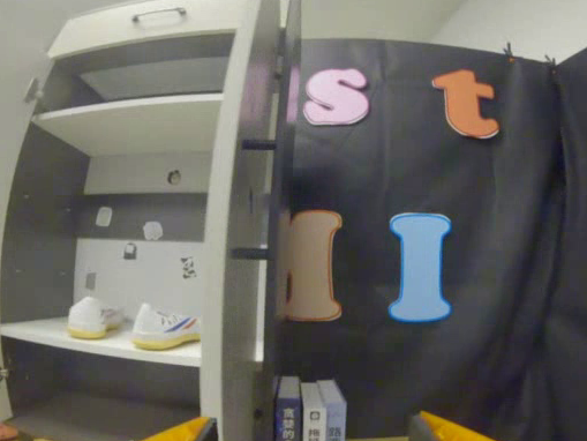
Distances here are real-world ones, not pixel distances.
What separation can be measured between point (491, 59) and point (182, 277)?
4.049ft

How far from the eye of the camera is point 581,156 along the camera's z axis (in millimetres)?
845

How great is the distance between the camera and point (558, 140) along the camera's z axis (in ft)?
3.034

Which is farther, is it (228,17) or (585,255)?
(585,255)

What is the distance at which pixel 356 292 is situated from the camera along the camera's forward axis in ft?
3.093

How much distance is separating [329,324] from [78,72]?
0.965m

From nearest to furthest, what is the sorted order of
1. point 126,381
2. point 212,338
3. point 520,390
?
point 212,338
point 126,381
point 520,390

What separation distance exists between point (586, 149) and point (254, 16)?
1.036 meters

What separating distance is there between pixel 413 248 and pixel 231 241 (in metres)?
0.762

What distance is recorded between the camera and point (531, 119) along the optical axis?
0.947 meters

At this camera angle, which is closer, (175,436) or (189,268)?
(175,436)

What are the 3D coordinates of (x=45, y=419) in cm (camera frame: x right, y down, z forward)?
(-47.1, 38.9, 46.9)

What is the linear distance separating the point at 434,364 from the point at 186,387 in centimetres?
65.5

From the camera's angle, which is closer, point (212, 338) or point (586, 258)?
point (212, 338)

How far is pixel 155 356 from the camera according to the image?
48.0cm

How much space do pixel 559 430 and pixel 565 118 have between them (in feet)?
3.573

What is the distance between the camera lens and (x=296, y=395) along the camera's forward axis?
1.757 feet

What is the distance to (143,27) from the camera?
0.612 m

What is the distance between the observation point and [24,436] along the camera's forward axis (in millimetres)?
458

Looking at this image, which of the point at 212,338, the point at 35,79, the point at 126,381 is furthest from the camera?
the point at 126,381

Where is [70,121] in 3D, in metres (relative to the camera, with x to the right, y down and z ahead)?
(-0.459, -0.247, 0.643)

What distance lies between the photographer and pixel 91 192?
2.788 feet

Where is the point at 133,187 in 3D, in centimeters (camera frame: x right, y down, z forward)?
(-39.5, -10.1, 85.0)
